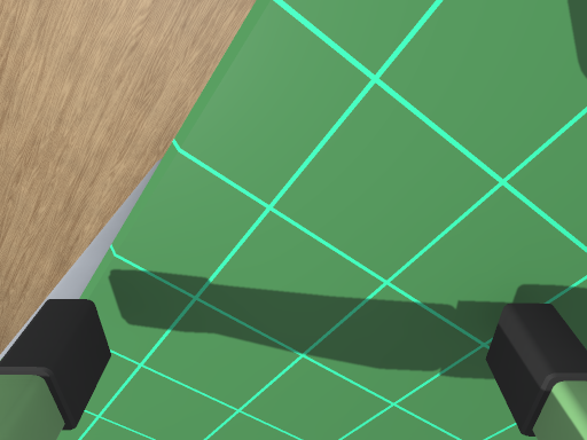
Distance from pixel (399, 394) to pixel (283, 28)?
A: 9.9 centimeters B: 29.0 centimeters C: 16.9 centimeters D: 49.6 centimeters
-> A
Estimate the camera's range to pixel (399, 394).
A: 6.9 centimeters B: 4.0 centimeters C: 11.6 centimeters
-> C
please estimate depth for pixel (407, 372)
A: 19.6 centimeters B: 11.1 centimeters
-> B
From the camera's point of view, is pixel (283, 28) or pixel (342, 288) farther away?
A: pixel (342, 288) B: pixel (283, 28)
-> A
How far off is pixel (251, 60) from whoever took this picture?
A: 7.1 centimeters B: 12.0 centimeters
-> A
